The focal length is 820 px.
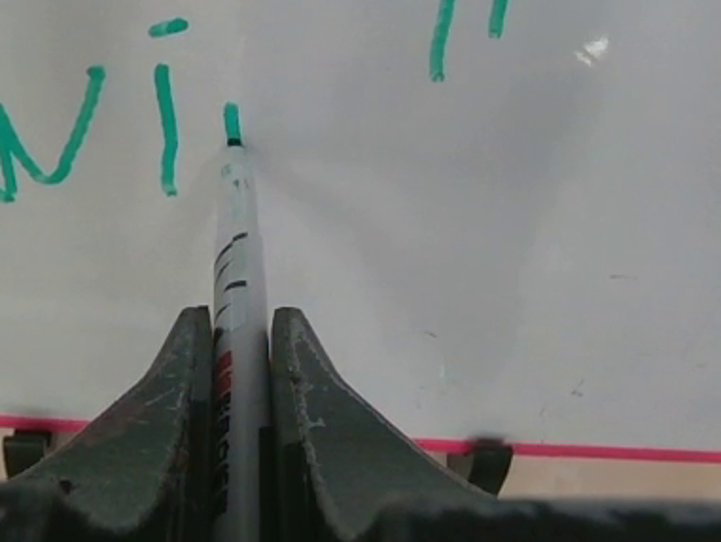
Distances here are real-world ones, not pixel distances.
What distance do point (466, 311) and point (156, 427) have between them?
16.0 centimetres

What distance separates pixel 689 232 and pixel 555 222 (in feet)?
0.116

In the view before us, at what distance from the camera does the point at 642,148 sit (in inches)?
7.80

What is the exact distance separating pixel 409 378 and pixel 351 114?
0.101 metres

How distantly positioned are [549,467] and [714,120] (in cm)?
16.6

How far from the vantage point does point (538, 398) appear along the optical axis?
270 mm

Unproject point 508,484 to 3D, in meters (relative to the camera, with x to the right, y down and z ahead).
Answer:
(0.054, 0.079, 0.318)

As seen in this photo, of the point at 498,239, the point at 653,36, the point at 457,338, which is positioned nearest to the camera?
the point at 653,36

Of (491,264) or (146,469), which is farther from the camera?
(491,264)

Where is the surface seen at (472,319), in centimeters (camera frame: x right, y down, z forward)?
(3.1, 1.3, 24.0)

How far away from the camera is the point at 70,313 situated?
22.8 cm

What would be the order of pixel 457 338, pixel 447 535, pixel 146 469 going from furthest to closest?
1. pixel 457 338
2. pixel 146 469
3. pixel 447 535

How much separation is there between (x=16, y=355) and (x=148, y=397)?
166mm

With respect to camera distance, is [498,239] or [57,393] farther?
[57,393]

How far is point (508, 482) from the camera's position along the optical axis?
31.8 centimetres

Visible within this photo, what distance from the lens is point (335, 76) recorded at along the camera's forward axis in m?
0.178

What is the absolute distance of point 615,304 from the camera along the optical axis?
0.783 feet

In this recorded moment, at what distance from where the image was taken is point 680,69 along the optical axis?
0.183 metres

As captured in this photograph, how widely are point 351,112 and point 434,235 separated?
0.045 m

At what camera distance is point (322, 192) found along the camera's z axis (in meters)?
0.201

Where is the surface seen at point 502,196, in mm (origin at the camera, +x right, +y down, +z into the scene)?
(35, -19, 207)

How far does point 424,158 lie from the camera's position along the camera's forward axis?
7.73 inches

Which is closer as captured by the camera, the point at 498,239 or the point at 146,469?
the point at 146,469
